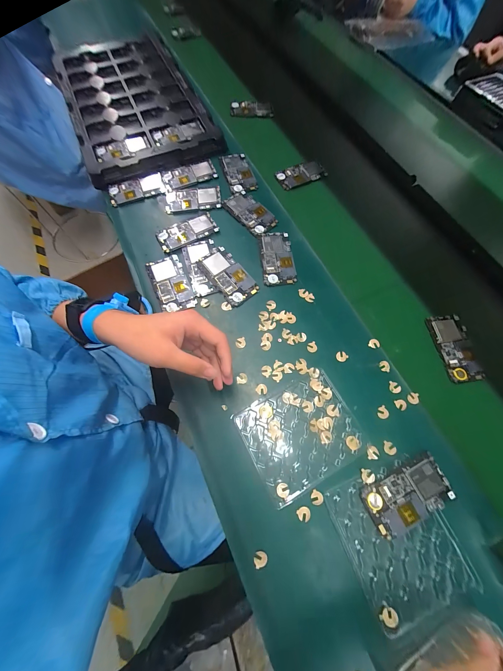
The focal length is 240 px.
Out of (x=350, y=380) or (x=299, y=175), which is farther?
(x=299, y=175)

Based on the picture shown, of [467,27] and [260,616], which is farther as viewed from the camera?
[467,27]

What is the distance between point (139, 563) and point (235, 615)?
18.5 cm

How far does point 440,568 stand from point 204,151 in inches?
34.97

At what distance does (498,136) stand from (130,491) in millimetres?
1210

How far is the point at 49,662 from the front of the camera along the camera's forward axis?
0.17 metres

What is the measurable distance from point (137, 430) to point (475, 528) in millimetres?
503

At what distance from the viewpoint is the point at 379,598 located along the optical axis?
0.31 meters

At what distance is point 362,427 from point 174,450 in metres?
0.38

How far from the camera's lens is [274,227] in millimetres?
525

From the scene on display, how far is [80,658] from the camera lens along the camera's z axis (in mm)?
185

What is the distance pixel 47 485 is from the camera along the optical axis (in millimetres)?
218

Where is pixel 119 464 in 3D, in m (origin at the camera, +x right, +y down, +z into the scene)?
(-0.175, 0.171, 0.323)

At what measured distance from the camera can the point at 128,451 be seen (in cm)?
34.9

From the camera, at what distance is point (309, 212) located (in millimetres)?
666

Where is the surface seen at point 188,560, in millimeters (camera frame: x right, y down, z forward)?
(-113, 400, 434)

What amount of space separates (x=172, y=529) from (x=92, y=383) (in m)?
0.32

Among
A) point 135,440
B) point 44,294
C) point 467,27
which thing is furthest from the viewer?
point 467,27

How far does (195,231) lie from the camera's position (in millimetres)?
522

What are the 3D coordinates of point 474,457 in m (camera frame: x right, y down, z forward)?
(0.384, 0.210, 0.420)

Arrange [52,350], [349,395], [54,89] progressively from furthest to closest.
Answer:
[54,89] > [349,395] > [52,350]

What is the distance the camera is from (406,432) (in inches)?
15.06

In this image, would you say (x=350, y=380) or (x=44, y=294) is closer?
(x=44, y=294)
